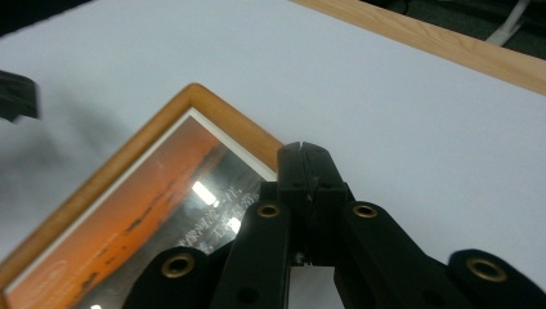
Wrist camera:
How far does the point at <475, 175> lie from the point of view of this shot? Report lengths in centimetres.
19.3 cm
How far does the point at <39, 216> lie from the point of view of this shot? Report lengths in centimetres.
20.0 cm
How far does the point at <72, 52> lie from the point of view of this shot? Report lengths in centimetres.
33.2 cm
